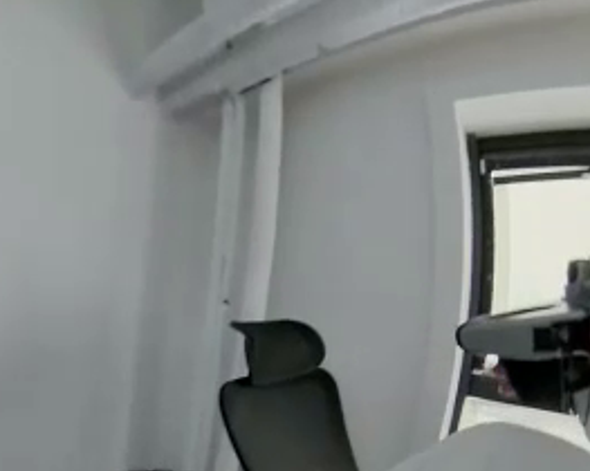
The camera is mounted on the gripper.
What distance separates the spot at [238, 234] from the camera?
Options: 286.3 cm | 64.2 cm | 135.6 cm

135.6 cm

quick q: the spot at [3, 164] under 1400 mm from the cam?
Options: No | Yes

Yes

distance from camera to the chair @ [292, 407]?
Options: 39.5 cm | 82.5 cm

82.5 cm

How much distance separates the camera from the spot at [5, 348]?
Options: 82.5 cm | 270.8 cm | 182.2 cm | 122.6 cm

82.5 cm

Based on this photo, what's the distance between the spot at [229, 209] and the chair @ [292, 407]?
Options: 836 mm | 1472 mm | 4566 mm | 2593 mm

836 mm

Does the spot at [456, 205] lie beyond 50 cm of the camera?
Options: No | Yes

Yes

